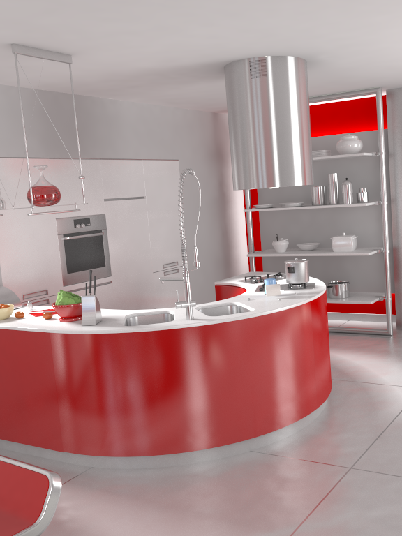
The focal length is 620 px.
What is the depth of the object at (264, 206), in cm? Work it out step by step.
Opposite edges: (253, 207), (273, 205)
True span ≈ 23.0 cm
Span in pixels = √((273 − 253)² + (207 − 205)²) = 20 px
Distance from the camera = focal length × true span ÷ span in pixels = 620 × 23.0 ÷ 20 = 713.0 cm
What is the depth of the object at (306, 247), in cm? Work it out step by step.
Opposite edges: (296, 246), (318, 246)
True span ≈ 25.5 cm
Span in pixels = 318 − 296 = 22 px
Distance from the camera = focal length × true span ÷ span in pixels = 620 × 25.5 ÷ 22 = 718.6 cm
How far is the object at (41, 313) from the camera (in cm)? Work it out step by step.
Opposite edges: (30, 314), (55, 311)
True span ≈ 18.0 cm
Span in pixels = √((55 − 30)² + (314 − 311)²) = 25 px
Distance from the camera = focal length × true span ÷ span in pixels = 620 × 18.0 ÷ 25 = 446.4 cm
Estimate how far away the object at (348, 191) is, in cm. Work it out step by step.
Opposite edges: (346, 177), (348, 204)
True span ≈ 28.2 cm
Span in pixels = √((348 − 346)² + (204 − 177)²) = 27 px
Distance from the camera = focal length × true span ÷ span in pixels = 620 × 28.2 ÷ 27 = 647.6 cm
